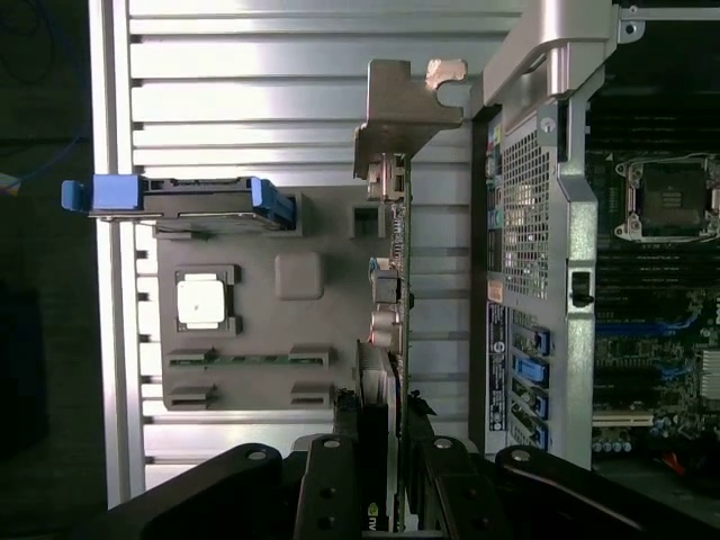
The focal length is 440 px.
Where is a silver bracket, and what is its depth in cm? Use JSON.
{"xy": [406, 113], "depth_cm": 11.0}
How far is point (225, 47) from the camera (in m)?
0.409
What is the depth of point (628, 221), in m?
0.392
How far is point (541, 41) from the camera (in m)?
0.248
